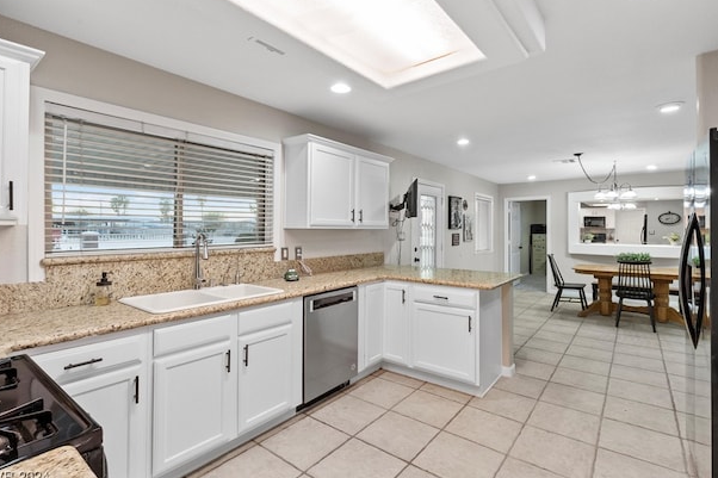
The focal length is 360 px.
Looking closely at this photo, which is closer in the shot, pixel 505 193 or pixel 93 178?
pixel 93 178

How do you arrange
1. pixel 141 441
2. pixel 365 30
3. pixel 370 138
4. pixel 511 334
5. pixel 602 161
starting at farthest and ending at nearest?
pixel 602 161 > pixel 370 138 > pixel 511 334 > pixel 365 30 > pixel 141 441

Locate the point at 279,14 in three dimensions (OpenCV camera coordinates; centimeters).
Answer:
(-40, -114, 184)

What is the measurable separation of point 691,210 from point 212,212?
293 centimetres

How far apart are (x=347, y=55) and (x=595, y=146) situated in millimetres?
3649

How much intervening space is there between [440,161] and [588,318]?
312 cm

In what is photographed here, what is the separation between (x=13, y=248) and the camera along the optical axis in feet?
6.16

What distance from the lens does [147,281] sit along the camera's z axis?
2349 millimetres

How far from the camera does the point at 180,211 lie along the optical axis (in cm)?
257

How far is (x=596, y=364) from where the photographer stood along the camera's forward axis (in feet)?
11.4

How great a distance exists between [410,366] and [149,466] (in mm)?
2000

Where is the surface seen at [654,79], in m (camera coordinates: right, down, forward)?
(2.07, -1.12, 2.52)

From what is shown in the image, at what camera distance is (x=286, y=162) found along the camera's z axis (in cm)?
323

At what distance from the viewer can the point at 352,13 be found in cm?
192

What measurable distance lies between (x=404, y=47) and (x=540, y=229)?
9288 mm

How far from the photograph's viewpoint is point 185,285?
253 cm

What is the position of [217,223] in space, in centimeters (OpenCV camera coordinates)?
(-107, -12, 279)

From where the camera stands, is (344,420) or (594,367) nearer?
(344,420)

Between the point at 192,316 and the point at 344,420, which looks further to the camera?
the point at 344,420

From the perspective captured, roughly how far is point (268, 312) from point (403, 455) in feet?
3.78

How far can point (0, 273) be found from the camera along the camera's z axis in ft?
6.02

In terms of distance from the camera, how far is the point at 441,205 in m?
5.64

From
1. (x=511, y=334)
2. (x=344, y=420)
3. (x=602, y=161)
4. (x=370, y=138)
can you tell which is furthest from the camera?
(x=602, y=161)
